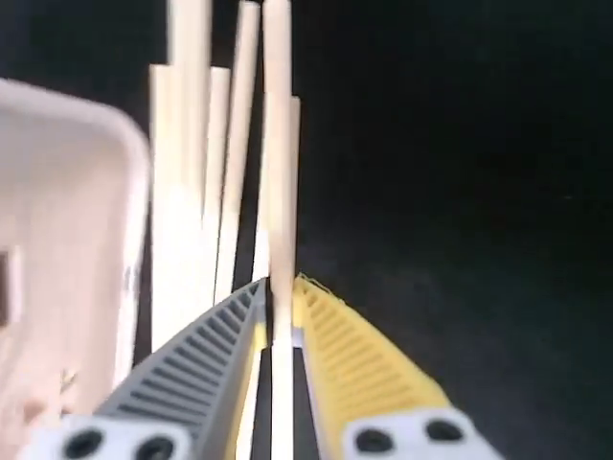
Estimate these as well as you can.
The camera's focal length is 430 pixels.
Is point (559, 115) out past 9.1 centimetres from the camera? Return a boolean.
true

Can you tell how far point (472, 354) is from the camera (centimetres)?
Estimated at 14.7 centimetres.

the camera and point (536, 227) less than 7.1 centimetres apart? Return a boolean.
false

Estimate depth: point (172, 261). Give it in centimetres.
It's about 14.5 centimetres away.

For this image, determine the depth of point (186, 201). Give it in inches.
The depth is 5.5 inches.

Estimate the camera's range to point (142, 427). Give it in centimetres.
That's 7.3 centimetres.

